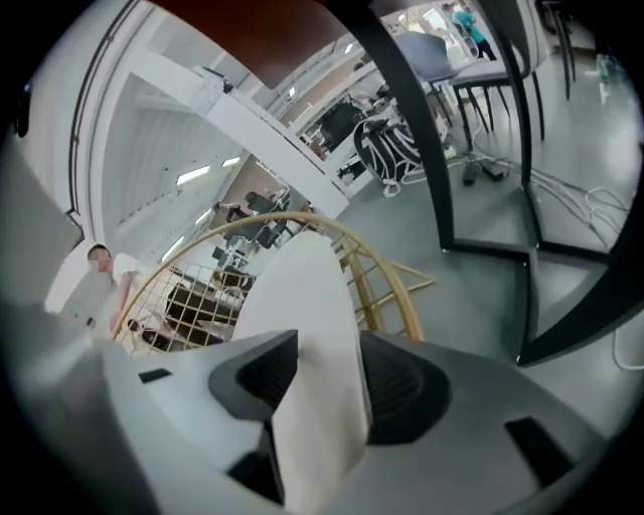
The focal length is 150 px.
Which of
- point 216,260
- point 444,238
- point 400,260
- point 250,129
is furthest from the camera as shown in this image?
point 216,260

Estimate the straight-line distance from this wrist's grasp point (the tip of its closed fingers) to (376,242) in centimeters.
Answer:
73.8

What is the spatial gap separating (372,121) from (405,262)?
0.807 metres

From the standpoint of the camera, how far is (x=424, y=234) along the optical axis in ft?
1.944

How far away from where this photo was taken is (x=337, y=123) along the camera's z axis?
1.694 metres

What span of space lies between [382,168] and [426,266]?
0.657 metres

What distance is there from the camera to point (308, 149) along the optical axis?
38.29 inches

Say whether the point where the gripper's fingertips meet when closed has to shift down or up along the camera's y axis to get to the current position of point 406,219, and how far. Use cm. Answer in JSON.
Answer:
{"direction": "up", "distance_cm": 23.0}

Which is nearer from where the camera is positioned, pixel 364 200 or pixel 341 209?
pixel 364 200

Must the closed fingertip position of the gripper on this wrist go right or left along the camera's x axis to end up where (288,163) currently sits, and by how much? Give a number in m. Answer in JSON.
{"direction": "left", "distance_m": 0.260}

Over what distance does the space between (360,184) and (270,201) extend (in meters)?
1.758

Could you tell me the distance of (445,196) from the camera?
1.017 feet

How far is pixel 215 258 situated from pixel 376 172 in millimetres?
5670

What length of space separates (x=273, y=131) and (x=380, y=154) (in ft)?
2.323

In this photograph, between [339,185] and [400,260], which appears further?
[339,185]

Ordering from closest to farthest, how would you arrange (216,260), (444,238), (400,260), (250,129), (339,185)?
1. (444,238)
2. (400,260)
3. (250,129)
4. (339,185)
5. (216,260)

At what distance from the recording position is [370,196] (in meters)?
1.037

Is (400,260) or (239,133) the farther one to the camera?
(239,133)

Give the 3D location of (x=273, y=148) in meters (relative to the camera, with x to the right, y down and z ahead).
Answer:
(-0.361, -0.723, 0.877)

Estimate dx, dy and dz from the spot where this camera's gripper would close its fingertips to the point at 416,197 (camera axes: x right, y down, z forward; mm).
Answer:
(489, -362, 617)

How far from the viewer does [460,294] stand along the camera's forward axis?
0.388m

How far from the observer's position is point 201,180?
11.491 ft

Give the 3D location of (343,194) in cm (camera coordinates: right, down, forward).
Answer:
(14.4, -50.7, 122.2)

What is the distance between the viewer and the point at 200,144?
2.322 meters

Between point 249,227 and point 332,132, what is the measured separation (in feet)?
5.989

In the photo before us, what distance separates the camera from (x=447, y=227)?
39.1 centimetres

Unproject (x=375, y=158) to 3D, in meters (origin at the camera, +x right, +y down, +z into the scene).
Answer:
(0.294, -0.576, 0.796)
